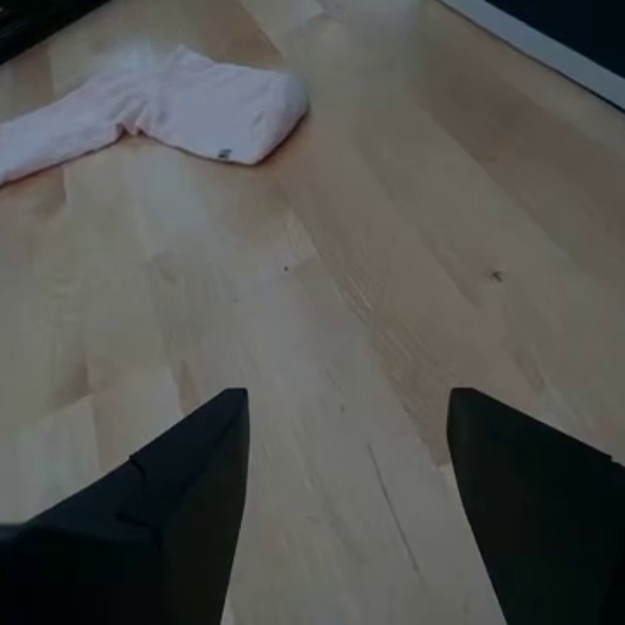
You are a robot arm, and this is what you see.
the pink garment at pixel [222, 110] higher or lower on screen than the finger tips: higher
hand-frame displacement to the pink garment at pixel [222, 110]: 2.2 in left, 2.0 in up and 11.2 in forward
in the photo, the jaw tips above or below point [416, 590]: above
